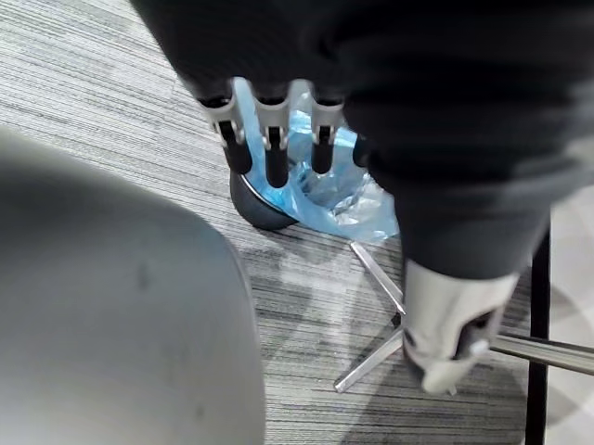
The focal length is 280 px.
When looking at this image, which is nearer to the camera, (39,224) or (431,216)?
(431,216)

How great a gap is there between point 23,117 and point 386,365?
33.60 inches

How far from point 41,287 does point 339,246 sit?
586 mm

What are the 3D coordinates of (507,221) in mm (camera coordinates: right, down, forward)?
(35, -2, 49)

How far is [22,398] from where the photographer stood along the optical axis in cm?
7.7

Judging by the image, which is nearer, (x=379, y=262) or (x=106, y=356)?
(x=106, y=356)

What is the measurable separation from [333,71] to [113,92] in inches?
24.91

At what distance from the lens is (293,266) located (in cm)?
60.4

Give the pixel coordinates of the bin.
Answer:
(307, 184)

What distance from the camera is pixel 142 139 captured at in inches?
20.76

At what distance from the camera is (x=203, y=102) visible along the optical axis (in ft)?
0.382

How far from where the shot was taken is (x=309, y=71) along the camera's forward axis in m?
0.060

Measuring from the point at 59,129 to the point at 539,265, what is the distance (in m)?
1.215

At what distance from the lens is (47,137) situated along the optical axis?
47.5 cm

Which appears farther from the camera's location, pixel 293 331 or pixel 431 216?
pixel 293 331

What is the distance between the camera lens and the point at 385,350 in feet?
2.044

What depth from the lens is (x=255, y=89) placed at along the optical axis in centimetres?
11.1

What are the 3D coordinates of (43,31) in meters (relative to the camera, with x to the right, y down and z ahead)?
(-0.476, -0.358, 0.496)
